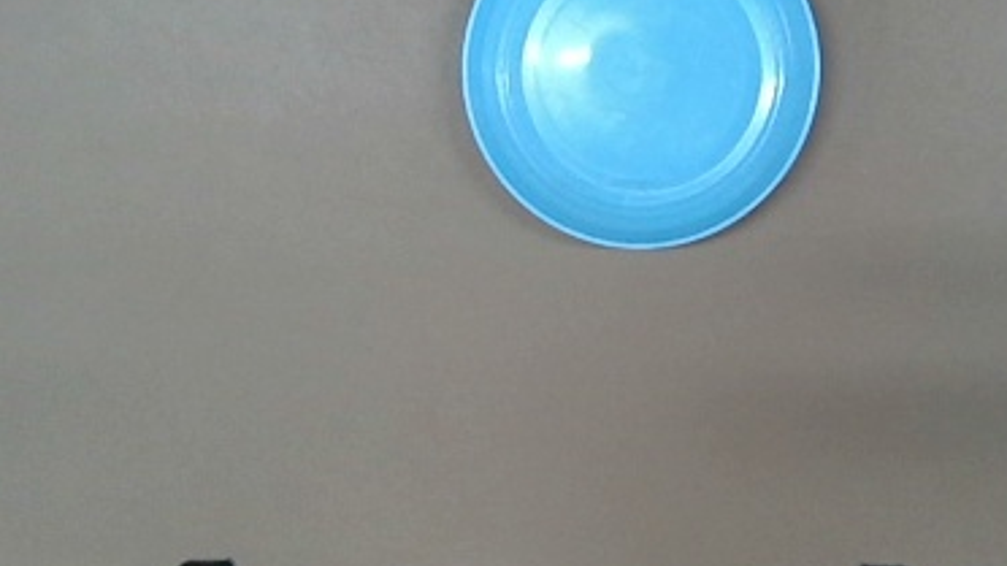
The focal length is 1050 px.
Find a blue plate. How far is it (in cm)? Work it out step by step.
Location: (642, 47)
Edges: (464, 69), (818, 69)
Apparent size = 818 - 464 = 354 px
Physical size ~ 19.8 cm
Depth = focal length * physical size / apparent size = 1050 * 19.8 / 354 = 58.7 cm
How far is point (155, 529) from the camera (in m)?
0.651
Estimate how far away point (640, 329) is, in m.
0.625
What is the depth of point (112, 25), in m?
0.618
